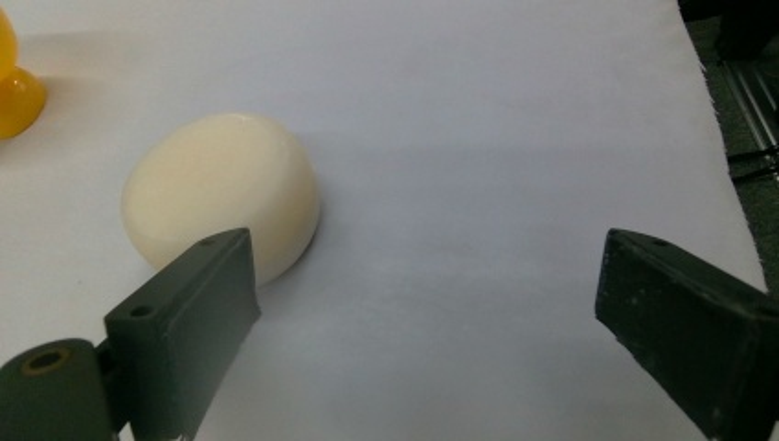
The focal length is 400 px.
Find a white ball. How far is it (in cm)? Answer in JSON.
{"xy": [223, 179], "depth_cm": 13.5}
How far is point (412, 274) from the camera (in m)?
0.147
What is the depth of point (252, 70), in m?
0.226
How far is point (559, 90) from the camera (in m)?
0.186
